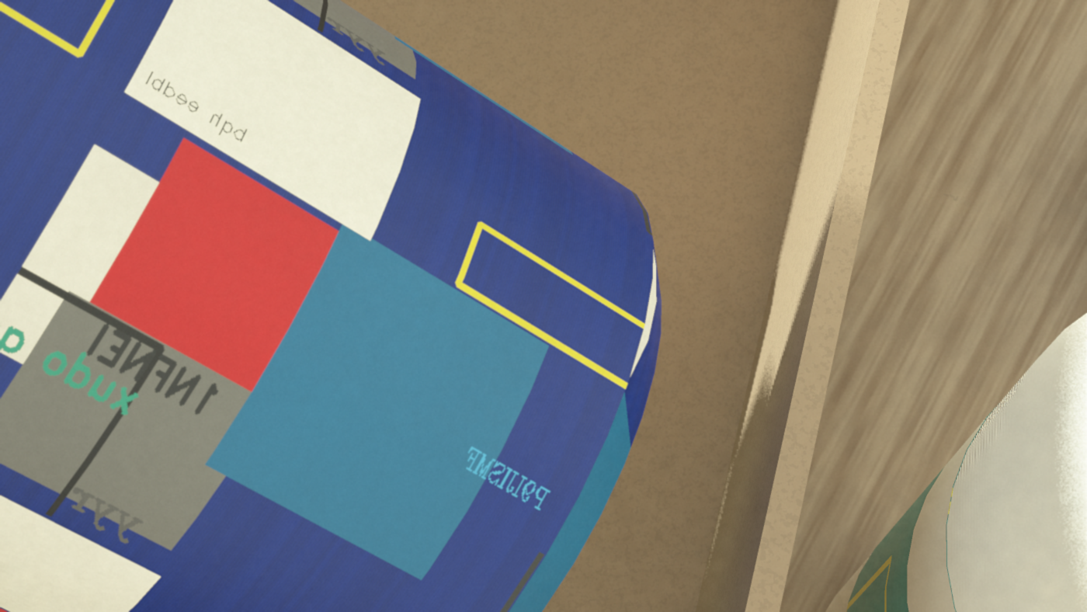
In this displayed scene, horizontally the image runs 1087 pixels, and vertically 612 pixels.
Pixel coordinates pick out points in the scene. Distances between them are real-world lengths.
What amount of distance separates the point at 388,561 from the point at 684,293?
17.8cm

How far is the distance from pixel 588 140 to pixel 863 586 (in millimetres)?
123

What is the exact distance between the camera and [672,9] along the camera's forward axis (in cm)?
37.3

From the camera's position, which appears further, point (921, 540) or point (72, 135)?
point (921, 540)

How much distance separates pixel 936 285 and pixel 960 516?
149 millimetres

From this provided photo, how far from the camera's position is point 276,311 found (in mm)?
172

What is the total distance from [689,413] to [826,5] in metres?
0.10

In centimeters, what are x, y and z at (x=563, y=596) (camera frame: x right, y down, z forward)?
(0.4, 5.5, 32.8)

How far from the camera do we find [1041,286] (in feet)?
1.16

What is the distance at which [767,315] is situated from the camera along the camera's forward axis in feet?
1.09

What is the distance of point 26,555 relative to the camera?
0.585 ft

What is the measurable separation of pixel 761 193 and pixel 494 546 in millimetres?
189

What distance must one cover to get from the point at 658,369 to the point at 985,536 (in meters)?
0.15

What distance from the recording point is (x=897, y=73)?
37.2 cm

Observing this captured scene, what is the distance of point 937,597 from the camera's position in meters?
0.22

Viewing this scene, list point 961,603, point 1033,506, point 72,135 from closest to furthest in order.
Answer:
point 72,135 → point 1033,506 → point 961,603

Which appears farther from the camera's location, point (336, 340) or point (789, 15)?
point (789, 15)

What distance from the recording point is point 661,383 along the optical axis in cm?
34.3

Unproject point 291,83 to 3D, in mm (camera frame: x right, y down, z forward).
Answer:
(-26, -23, 180)

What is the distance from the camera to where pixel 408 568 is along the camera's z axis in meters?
0.18

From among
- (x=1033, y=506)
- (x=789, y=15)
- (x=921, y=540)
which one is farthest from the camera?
(x=789, y=15)

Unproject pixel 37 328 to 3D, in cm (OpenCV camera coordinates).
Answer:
(-4.8, 0.2, 16.5)
